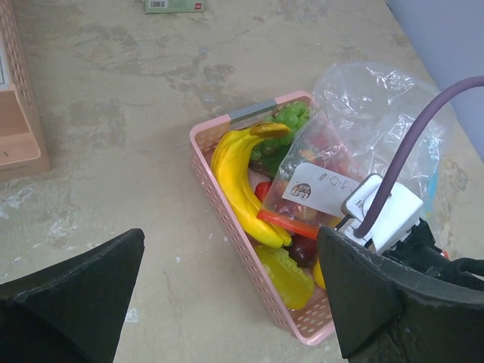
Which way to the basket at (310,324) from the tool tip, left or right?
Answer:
right
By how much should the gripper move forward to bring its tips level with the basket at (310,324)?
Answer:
roughly 3.1 centimetres
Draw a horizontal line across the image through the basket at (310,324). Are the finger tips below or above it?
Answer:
above
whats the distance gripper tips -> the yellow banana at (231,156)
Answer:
roughly 25.1 centimetres
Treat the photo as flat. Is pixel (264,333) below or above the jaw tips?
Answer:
below
